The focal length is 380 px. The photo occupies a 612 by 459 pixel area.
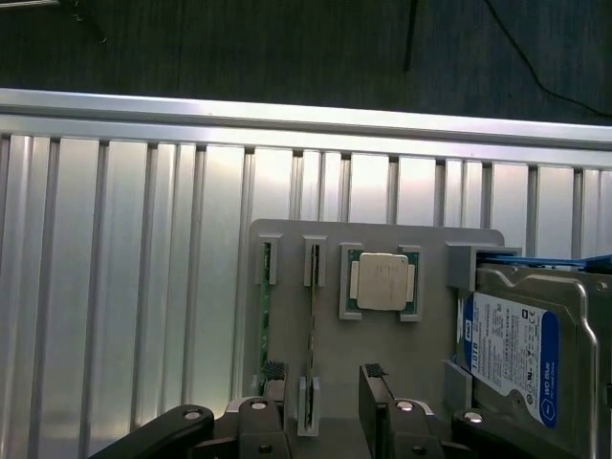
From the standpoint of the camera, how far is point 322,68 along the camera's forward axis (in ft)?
3.868

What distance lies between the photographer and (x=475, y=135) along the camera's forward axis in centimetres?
31.8

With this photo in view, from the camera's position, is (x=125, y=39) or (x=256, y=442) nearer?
(x=256, y=442)

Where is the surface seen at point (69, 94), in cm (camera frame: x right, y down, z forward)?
(-19.3, -11.4, 30.5)

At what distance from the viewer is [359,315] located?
0.289m

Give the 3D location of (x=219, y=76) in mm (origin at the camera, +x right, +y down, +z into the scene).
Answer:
(-265, -486, 1160)

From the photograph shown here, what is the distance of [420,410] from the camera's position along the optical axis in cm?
10.0

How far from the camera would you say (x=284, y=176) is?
1.017 feet

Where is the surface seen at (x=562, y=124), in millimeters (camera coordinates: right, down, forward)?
(221, -94, 319)

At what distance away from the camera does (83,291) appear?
300 millimetres

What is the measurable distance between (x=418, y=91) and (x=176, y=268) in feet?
3.643

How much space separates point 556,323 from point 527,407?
0.181ft

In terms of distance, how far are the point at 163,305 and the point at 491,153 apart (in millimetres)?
300

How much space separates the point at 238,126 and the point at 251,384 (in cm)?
21.2

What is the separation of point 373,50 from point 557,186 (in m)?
1.030

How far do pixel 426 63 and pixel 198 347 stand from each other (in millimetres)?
1197

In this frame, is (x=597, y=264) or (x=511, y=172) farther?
(x=511, y=172)

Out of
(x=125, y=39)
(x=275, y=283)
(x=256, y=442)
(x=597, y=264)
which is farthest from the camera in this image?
(x=125, y=39)

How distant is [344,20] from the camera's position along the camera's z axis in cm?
119.4

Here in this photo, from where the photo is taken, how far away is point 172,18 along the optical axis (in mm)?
1166

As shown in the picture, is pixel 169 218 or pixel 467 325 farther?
pixel 169 218

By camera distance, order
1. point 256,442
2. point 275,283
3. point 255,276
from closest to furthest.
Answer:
1. point 256,442
2. point 255,276
3. point 275,283

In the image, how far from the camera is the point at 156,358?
0.301 meters
